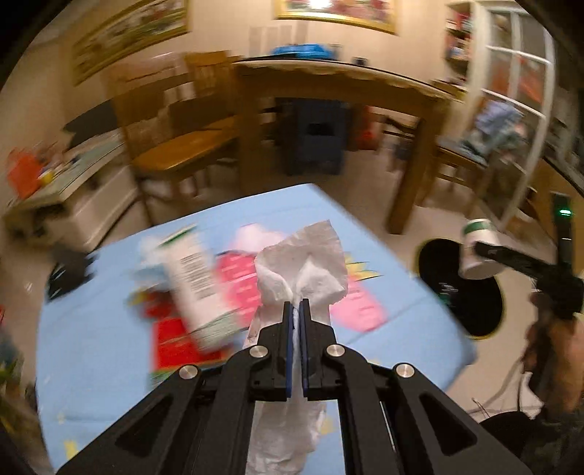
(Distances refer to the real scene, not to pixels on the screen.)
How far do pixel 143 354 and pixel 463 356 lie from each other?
396 mm

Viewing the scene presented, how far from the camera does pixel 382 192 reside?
140.6 centimetres

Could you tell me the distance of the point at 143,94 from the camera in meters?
0.669

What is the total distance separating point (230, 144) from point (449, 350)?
951mm

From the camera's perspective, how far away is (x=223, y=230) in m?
0.350

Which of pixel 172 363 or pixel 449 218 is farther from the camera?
pixel 449 218

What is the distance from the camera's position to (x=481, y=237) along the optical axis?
219 mm

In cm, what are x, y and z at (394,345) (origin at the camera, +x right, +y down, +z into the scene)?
(11.5, 10.6, 22.0)

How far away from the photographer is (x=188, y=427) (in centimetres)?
4.4

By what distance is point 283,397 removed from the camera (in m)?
0.064

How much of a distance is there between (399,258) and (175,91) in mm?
1417

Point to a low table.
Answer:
(109, 351)

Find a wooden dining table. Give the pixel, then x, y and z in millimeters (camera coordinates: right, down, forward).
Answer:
(339, 79), at (157, -596, 591)

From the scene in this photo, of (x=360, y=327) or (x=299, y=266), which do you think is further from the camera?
(x=360, y=327)

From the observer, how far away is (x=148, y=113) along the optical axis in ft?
2.414

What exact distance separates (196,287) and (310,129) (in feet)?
4.598

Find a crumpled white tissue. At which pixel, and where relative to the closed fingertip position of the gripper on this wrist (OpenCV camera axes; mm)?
(304, 269), offset (7, -25, 3)

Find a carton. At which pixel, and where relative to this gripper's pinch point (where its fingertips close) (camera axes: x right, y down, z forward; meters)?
(193, 281), offset (-0.104, -0.004, 0.084)

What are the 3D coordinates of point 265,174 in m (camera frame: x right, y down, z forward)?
(-0.121, -0.328, 0.904)

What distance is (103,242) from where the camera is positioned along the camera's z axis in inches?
37.83

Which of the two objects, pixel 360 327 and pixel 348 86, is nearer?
pixel 360 327
